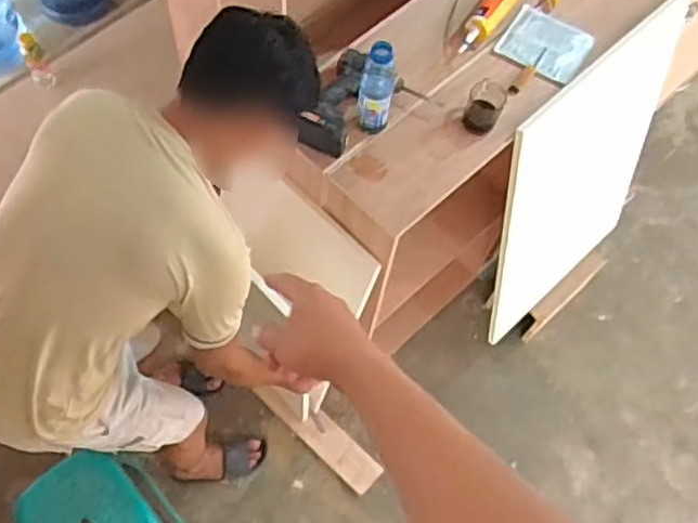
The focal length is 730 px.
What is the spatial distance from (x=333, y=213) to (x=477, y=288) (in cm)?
121.2

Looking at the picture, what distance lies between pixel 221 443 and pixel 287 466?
0.232 m

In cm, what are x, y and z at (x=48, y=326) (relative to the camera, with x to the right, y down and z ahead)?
(-48.2, 10.4, 115.7)

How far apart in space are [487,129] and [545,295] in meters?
1.106

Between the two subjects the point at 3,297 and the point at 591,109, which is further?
the point at 591,109

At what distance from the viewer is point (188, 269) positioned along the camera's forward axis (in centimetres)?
115.2

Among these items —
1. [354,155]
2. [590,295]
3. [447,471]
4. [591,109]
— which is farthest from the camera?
[590,295]

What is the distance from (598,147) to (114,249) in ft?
5.448

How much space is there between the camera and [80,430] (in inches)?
53.97

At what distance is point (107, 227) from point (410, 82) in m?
0.800

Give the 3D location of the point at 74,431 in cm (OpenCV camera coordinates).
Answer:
(-51.6, 32.0, 135.7)

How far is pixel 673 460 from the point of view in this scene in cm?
257.3

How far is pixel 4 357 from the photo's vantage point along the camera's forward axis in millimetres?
1222

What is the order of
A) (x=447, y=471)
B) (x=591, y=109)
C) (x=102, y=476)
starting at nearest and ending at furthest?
1. (x=447, y=471)
2. (x=102, y=476)
3. (x=591, y=109)

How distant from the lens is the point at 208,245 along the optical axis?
1.186 meters

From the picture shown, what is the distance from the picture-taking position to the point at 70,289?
44.95 inches

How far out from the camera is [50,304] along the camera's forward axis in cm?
114.5

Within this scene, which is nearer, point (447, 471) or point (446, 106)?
point (447, 471)

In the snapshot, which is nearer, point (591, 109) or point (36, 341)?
point (36, 341)

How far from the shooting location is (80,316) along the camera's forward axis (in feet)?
3.806

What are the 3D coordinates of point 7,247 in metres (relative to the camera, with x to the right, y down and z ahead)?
(-0.557, -0.023, 1.172)

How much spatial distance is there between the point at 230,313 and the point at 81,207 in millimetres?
308

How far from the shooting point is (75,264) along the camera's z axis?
3.736ft
